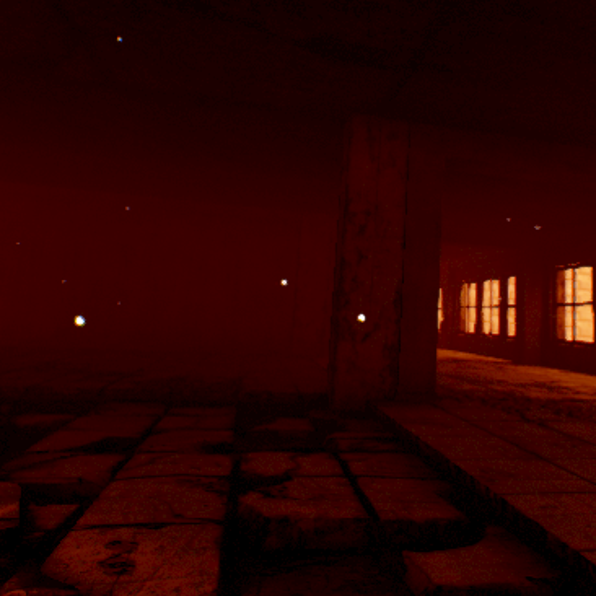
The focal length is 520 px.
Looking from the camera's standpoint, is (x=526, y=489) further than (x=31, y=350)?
No

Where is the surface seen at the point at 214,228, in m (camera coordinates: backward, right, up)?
(-9.68, -1.44, 1.31)

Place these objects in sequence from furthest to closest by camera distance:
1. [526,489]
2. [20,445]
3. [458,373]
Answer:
1. [458,373]
2. [20,445]
3. [526,489]

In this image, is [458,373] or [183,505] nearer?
[183,505]

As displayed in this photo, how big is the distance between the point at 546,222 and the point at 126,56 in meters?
7.51

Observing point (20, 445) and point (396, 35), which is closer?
point (396, 35)

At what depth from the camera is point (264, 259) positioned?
9738 mm

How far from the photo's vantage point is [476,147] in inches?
194

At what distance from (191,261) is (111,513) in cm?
769

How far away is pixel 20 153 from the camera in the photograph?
24.7 feet

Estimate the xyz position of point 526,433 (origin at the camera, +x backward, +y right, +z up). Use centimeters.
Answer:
(-341, 155, -90)

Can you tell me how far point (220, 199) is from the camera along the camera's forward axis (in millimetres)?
9338

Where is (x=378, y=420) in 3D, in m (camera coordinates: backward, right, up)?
(-4.26, 0.68, -0.96)

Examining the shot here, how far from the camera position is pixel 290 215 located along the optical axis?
9.79 meters

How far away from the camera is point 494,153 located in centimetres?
494

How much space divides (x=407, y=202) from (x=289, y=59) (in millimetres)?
1756

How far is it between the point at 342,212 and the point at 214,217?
5181 millimetres

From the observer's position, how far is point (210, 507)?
2254 millimetres

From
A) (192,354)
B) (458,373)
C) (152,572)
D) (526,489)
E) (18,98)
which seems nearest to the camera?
(152,572)

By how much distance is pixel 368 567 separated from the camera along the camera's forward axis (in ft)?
6.24

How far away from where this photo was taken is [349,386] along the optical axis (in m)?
4.77

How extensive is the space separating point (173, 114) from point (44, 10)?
1.71m

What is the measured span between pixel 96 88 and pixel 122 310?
516 centimetres
